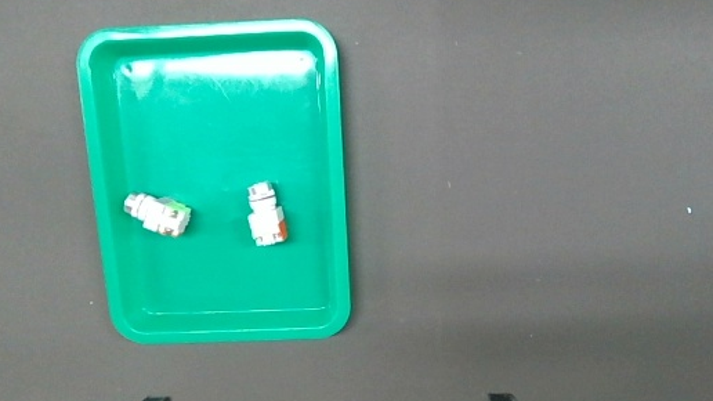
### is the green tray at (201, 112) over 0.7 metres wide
No.

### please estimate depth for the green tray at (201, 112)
0.572 metres.

